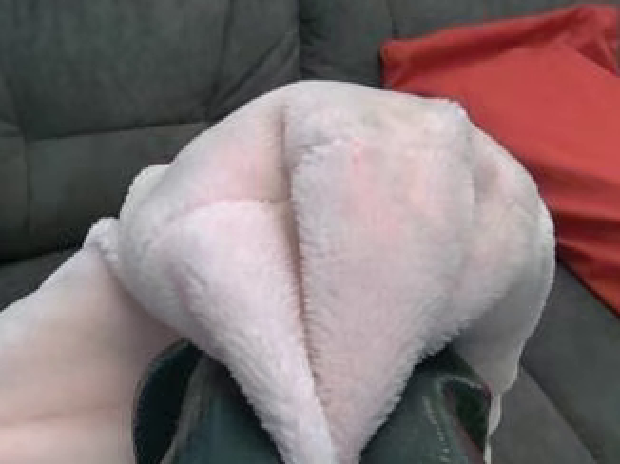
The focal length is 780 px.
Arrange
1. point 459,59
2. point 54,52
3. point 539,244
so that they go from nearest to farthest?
point 539,244 → point 54,52 → point 459,59

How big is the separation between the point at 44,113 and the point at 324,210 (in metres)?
0.808

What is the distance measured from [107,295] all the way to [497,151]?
2.25 inches

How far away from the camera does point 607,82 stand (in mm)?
1121

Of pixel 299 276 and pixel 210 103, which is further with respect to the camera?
pixel 210 103

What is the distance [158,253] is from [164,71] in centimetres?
84.7

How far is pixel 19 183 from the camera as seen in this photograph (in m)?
0.807

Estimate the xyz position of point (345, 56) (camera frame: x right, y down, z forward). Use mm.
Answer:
(42, -225, 1029)

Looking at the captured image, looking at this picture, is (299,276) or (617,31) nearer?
(299,276)

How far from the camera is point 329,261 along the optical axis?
7.0 centimetres

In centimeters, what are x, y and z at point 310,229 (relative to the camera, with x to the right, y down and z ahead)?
(0.0, 0.0, 7.2)

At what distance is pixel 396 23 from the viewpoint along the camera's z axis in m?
1.053

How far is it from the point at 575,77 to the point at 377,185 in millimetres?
1107

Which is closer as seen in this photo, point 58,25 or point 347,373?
point 347,373

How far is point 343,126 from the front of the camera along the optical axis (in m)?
0.080

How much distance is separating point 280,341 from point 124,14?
2.817ft

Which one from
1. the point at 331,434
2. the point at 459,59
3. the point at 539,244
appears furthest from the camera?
the point at 459,59

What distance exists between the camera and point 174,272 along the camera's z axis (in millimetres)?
72

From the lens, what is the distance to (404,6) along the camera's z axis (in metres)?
1.060

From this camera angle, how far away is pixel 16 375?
0.368ft

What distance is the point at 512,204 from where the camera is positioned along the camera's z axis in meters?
0.093

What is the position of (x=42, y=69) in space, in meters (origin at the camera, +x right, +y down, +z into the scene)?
(-0.283, -0.171, 0.814)
